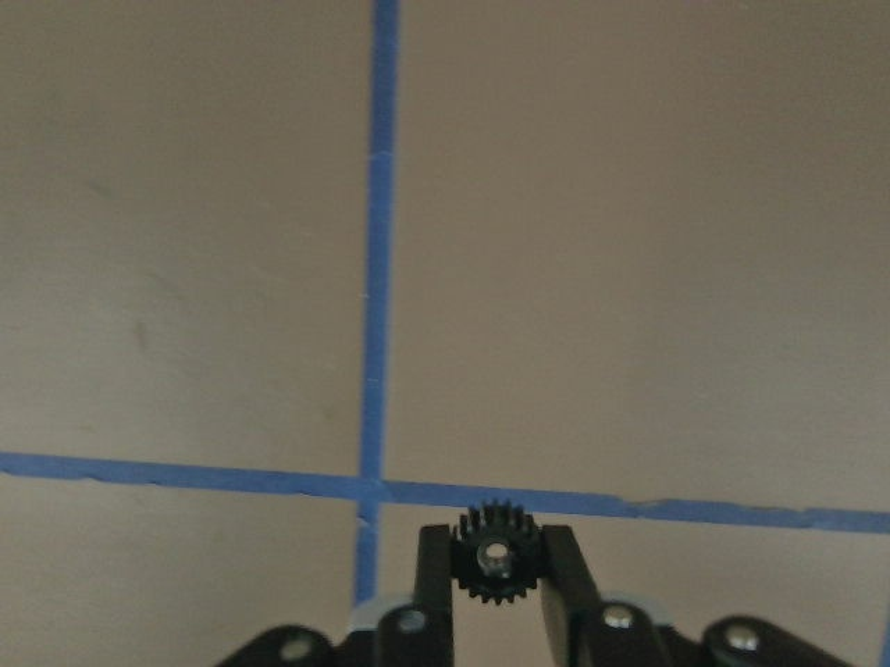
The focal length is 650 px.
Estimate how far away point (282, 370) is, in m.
0.265
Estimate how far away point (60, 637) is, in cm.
28.2
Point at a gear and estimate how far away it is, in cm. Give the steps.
Position in the image: (495, 541)
Endpoints: (497, 503), (497, 603)
Apparent size = 603 - 503 = 100 px
True size ≈ 2.1 cm
Depth = focal length · true size / apparent size = 650 · 2.1 / 100 = 13.7 cm
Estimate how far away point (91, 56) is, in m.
0.243
